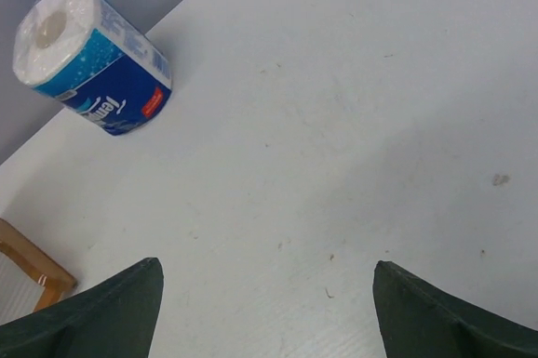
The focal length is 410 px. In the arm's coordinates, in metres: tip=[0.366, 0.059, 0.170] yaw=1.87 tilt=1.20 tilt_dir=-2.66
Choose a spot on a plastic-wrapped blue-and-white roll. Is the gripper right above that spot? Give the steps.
Plastic-wrapped blue-and-white roll: pixel (87, 60)
Spot straight below the gripper: (368, 303)
Gap right in the picture ≈ -0.213 m
Gap up in the picture ≈ 0.211 m
Picture right, in the arm's axes = (cos(yaw), sin(yaw)) = (cos(1.87), sin(1.87)) = (-0.295, 0.956)
Picture up, in the arm's axes = (-sin(yaw), cos(yaw)) = (-0.956, -0.295)
Move = gap right × picture right + gap up × picture up = -0.213 × (-0.295, 0.956) + 0.211 × (-0.956, -0.295) = (-0.139, -0.266) m
Target = tip + move = (0.366, 0.059) + (-0.139, -0.266) = (0.227, -0.207) m
Distance to move = √((-0.139)² + (-0.266)²) = 0.300 m
Lined up (within 0.02 m)? 0.300 ≥ 0.02, so no
